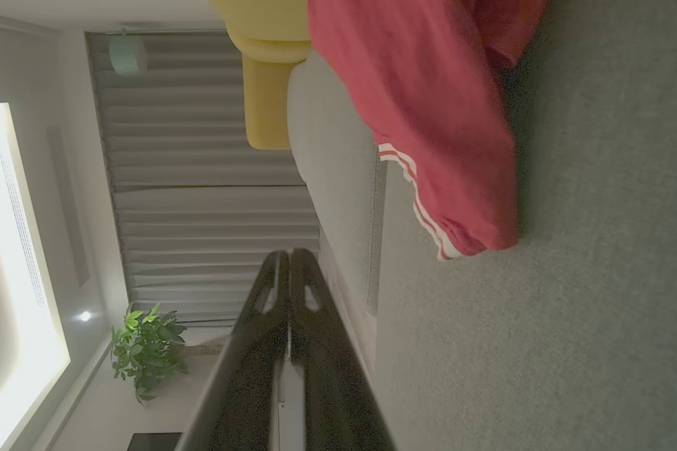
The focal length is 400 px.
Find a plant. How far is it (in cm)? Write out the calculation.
Pixel: (147, 344)
Edges: (114, 374), (178, 324)
Size in the image = sqrt((178 - 114)^2 + (374 - 324)^2) = 81 px
Physical size: about 72.3 cm
Distance from the camera = focal length * physical size / size in the image = 400 * 72.3 / 81 = 357.0 cm
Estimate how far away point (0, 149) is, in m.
2.675
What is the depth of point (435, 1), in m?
0.155
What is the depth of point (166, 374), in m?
3.705
